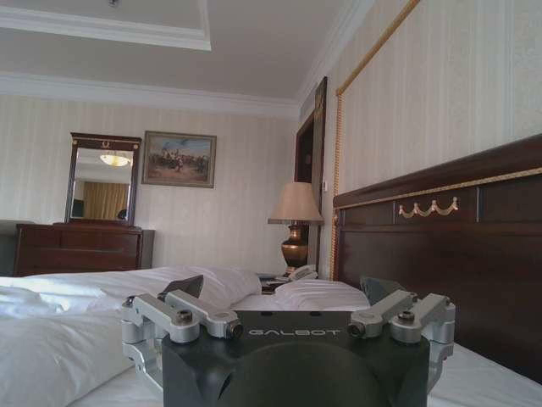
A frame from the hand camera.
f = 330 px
Query: Which has the larger distance to the camera, the spot at pixel (225, 156) or the headboard at (440, 246)?
Result: The spot at pixel (225, 156)
Query: Which has the larger distance to the camera, the spot at pixel (464, 25) or the spot at pixel (235, 72)?
Result: The spot at pixel (235, 72)
Query: Length of the straight line joining the spot at pixel (464, 25) and the headboard at (440, 246)? Use feet.
Result: 2.4 ft
Query: From this vantage point, how far off is the spot at pixel (482, 176)? Use feet.
Result: 3.0 ft
Query: Distance from camera: which is greater, the spot at pixel (356, 228) or the spot at pixel (69, 131)?
Result: The spot at pixel (69, 131)
Query: please estimate depth for the spot at pixel (133, 48)
Use feet.
Result: 9.6 ft
